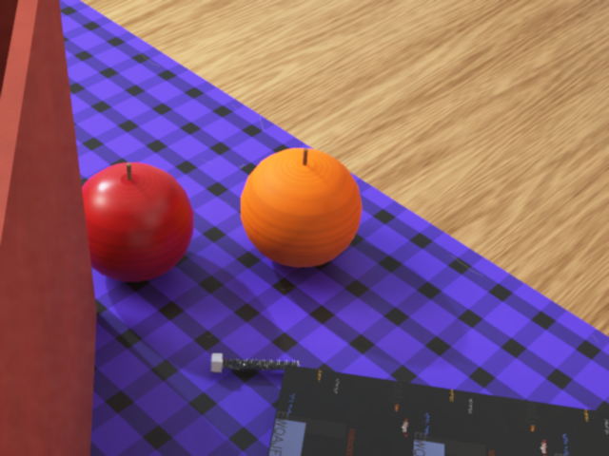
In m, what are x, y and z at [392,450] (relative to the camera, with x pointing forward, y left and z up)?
(0.448, -0.041, -0.103)

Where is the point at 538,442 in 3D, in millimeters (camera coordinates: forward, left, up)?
(457, -110, -101)

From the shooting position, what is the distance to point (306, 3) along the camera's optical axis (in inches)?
90.76

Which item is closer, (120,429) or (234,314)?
(120,429)

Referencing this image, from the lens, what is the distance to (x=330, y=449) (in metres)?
0.446

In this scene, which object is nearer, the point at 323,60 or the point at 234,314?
the point at 234,314

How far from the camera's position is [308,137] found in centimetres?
192.0

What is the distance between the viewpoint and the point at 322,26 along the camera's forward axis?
2.233 metres

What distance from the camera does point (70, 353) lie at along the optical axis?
1.274 ft

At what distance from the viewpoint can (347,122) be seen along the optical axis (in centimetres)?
196.5

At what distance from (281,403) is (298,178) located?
12.2 cm

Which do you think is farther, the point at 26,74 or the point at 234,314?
the point at 234,314

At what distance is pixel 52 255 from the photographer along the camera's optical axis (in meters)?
0.343

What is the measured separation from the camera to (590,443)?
0.458 meters

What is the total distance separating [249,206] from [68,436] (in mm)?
190

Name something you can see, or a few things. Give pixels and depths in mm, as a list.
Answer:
- bolt (245,364): 491 mm

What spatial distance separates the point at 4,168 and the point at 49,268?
7.8 centimetres

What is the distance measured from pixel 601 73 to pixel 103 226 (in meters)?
1.863
